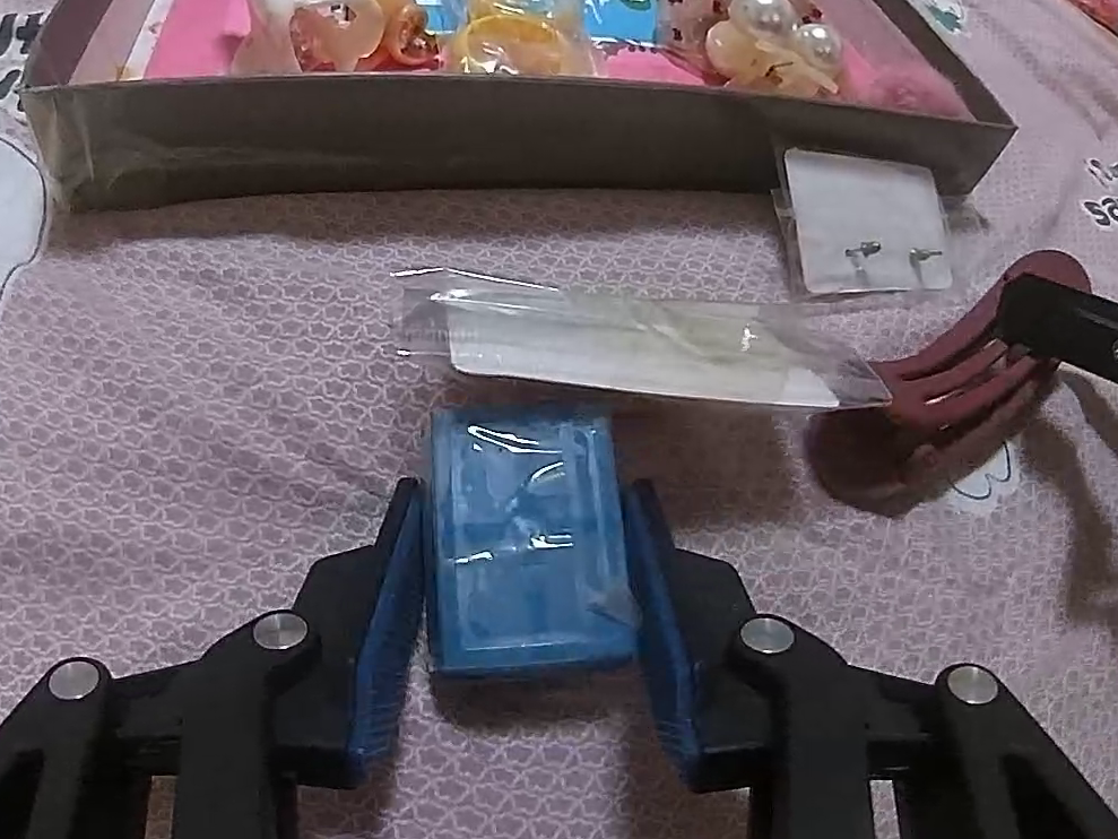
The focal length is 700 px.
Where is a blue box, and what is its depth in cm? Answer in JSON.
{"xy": [523, 538], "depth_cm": 9.6}
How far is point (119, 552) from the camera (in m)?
0.103
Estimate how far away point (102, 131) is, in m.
0.136
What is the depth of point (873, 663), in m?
0.112
